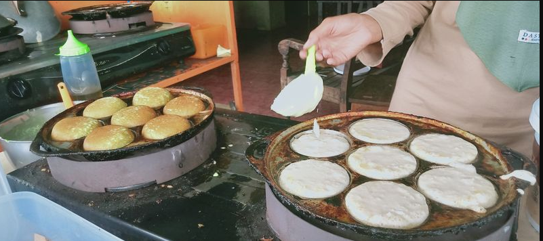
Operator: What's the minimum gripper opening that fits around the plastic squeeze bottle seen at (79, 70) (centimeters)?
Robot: I'd estimate 7.2 cm.
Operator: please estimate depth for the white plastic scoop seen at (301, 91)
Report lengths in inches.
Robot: The camera is 33.7 in from the white plastic scoop seen at (301, 91).
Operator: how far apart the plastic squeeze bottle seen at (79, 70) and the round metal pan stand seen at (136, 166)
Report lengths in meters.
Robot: Estimated: 0.382 m.
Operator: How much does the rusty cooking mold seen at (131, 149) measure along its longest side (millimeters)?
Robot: That's around 300 mm.
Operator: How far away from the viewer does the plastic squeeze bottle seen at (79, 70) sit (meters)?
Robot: Somewhere near 1.115 m.
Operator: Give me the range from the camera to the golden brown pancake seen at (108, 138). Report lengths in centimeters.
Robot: The depth is 87.6 cm.
